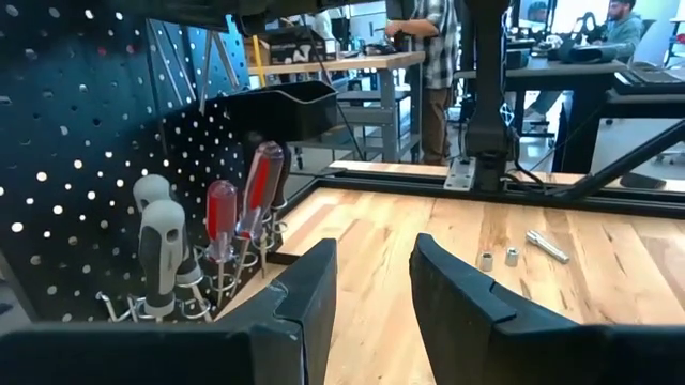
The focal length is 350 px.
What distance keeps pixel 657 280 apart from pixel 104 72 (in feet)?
2.083

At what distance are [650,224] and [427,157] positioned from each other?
2277 mm

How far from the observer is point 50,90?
0.237m

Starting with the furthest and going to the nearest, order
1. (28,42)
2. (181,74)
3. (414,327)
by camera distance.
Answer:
1. (414,327)
2. (181,74)
3. (28,42)

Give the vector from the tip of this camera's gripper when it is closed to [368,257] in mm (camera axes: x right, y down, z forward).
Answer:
(26, 74, 420)

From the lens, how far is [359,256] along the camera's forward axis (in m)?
0.534

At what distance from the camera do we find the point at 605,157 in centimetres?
107.1

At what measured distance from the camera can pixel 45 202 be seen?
0.777 feet

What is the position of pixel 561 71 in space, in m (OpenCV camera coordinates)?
(0.625, -0.361, 0.993)

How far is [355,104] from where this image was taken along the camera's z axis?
258.5 centimetres

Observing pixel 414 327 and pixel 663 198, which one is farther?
pixel 663 198

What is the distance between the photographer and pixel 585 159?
3.423ft

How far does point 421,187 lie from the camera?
2.342ft

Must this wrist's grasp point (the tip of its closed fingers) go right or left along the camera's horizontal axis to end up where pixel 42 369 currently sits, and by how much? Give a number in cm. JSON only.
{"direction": "left", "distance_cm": 4.2}

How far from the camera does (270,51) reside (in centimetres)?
237.5

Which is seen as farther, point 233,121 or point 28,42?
point 233,121

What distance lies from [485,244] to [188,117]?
0.445 m

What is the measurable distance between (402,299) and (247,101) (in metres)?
0.299

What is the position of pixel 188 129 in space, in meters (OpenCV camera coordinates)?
(-0.161, -0.068, 0.355)

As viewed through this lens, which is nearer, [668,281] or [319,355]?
[319,355]

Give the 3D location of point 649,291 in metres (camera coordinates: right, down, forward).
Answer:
(0.366, 0.115, 0.413)

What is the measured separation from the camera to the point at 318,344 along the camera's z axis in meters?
0.073

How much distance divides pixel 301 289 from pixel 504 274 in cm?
46.1

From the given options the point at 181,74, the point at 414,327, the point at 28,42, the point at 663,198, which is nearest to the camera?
the point at 28,42

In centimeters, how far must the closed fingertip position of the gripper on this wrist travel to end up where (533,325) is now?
5.6

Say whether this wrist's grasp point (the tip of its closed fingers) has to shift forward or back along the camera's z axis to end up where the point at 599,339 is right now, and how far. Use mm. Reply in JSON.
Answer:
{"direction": "back", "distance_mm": 71}

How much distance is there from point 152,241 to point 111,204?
92 millimetres
